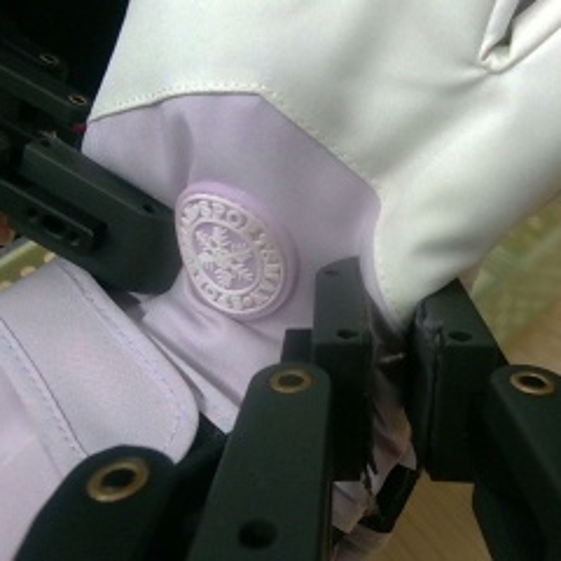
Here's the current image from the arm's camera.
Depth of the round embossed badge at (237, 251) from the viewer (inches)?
4.0 inches
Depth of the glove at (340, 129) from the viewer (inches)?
3.5 inches
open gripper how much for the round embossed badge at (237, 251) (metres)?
0.029 metres
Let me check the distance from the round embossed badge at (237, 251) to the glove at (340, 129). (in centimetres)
3.1 centimetres
